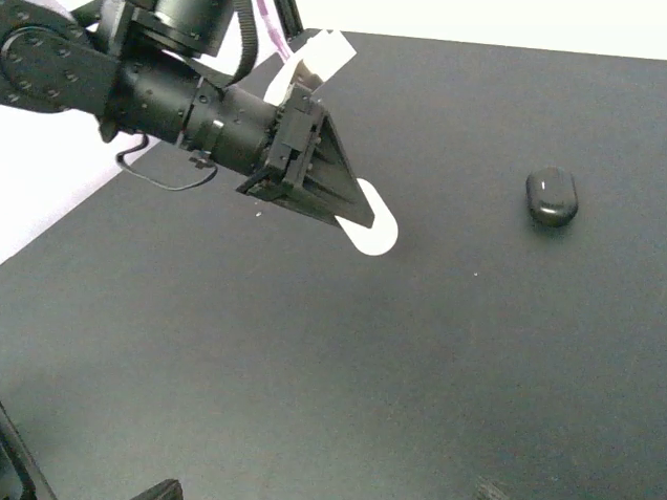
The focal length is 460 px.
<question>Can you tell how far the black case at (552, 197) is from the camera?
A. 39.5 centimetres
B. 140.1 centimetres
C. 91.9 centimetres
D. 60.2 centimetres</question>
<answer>A</answer>
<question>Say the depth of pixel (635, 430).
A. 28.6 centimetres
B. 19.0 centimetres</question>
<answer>A</answer>
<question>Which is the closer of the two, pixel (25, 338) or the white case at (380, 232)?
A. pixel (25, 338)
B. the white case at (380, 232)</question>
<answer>B</answer>
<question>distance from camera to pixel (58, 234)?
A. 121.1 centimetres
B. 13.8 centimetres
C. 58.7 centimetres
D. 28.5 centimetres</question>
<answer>C</answer>
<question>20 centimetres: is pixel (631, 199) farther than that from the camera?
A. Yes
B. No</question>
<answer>A</answer>
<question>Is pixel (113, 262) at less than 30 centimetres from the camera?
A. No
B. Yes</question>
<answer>A</answer>
